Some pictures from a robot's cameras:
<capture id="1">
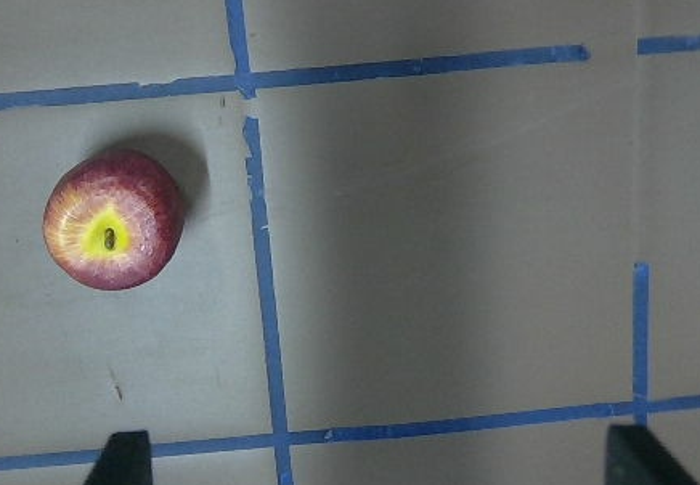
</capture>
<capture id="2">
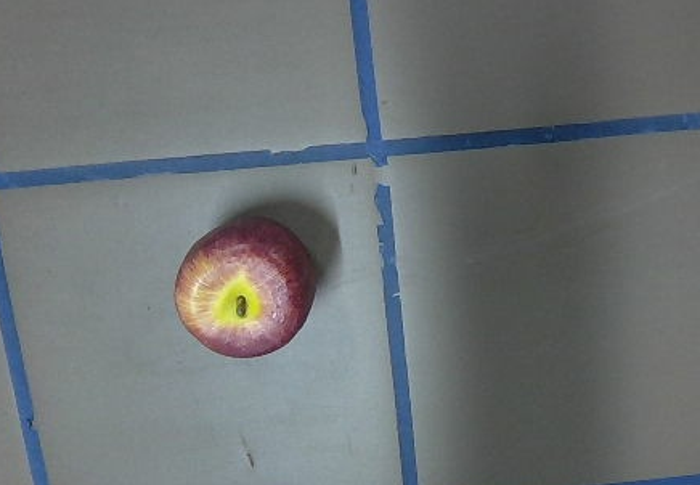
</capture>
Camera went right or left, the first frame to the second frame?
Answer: Left
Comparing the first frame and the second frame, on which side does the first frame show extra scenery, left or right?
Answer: Right
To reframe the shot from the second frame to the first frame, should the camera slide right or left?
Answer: Right
